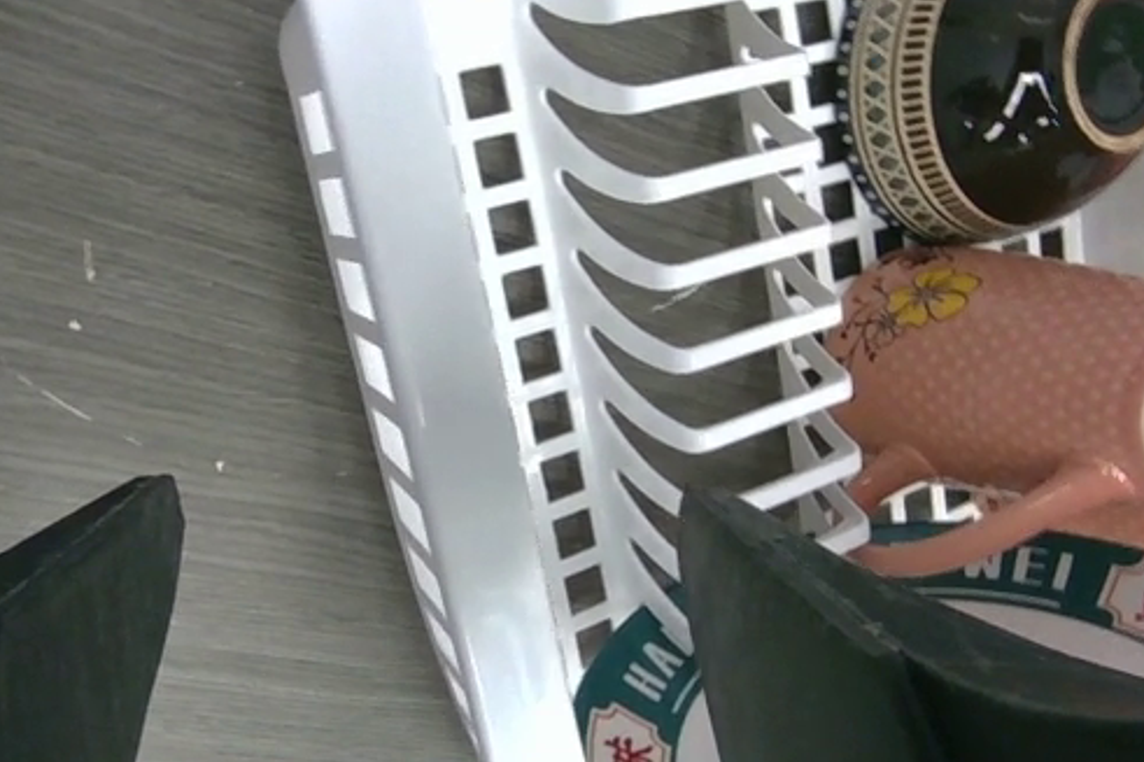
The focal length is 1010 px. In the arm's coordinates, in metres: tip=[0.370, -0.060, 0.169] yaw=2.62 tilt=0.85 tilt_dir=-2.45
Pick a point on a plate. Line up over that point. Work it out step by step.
Plate: pixel (1119, 607)
Spot straight below the gripper: (403, 496)
Error right in the picture ≈ 0.214 m
Error up in the picture ≈ -0.053 m
Picture right, in the arm's axes = (cos(yaw), sin(yaw)) = (cos(2.62), sin(2.62)) = (-0.867, 0.498)
Picture up, in the arm's axes = (-sin(yaw), cos(yaw)) = (-0.498, -0.867)
Move = error right × picture right + error up × picture up = 0.214 × (-0.867, 0.498) + (-0.053) × (-0.498, -0.867) = (-0.159, 0.153) m
Target = tip + move = (0.370, -0.060) + (-0.159, 0.153) = (0.211, 0.093) m
Length of the move = √((-0.159)² + 0.153²) = 0.221 m
Lined up before the move (within 0.02 m)? 0.221 ≥ 0.02, so no
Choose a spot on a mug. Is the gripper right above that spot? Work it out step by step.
Mug: pixel (1063, 381)
Spot straight below the gripper: (403, 496)
Error right in the picture ≈ 0.210 m
Error up in the picture ≈ 0.006 m
Picture right, in the arm's axes = (cos(yaw), sin(yaw)) = (cos(2.62), sin(2.62)) = (-0.867, 0.498)
Picture up, in the arm's axes = (-sin(yaw), cos(yaw)) = (-0.498, -0.867)
Move = error right × picture right + error up × picture up = 0.210 × (-0.867, 0.498) + 0.006 × (-0.498, -0.867) = (-0.185, 0.099) m
Target = tip + move = (0.370, -0.060) + (-0.185, 0.099) = (0.185, 0.039) m
Length of the move = √((-0.185)² + 0.099²) = 0.210 m
Lined up (within 0.02 m)? 0.210 ≥ 0.02, so no
